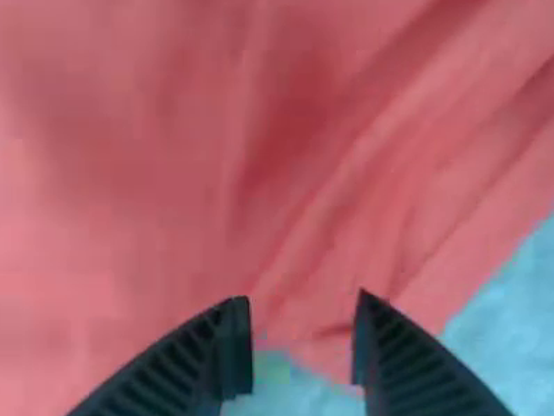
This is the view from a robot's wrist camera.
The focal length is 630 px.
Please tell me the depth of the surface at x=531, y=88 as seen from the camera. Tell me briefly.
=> 16.8 cm or so.
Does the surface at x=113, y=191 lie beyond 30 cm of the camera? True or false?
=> False
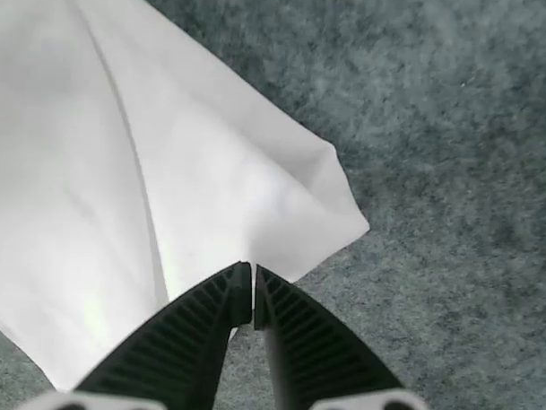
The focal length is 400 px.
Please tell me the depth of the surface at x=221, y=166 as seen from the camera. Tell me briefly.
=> 13.9 cm or so.
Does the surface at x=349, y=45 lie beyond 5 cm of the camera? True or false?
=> True
